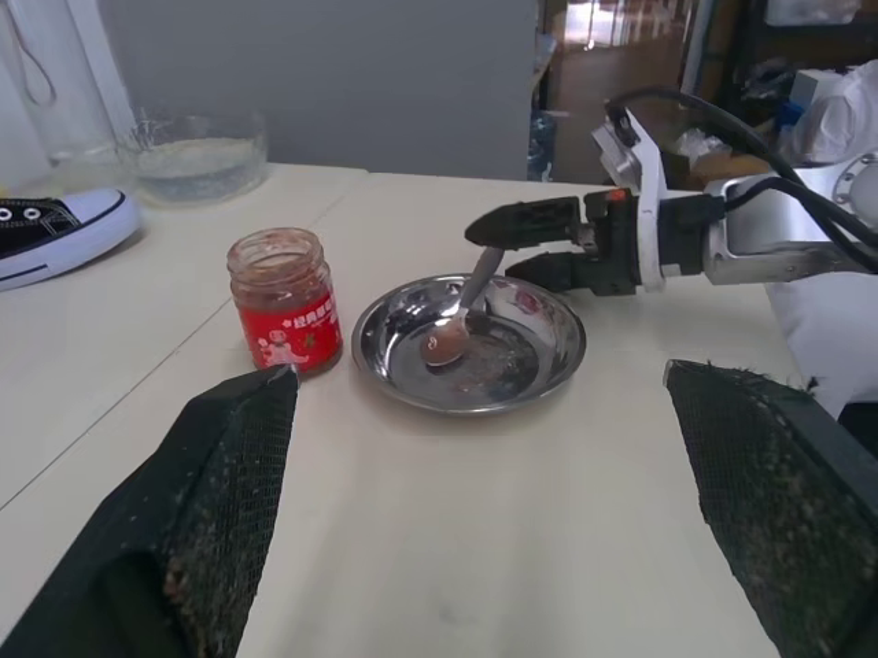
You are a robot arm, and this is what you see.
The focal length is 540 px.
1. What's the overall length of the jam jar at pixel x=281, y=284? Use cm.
Roughly 8.5 cm
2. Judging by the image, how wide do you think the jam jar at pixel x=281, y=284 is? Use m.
Roughly 0.053 m
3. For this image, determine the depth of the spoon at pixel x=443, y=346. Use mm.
Roughly 340 mm
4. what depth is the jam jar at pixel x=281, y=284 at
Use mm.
Roughly 295 mm
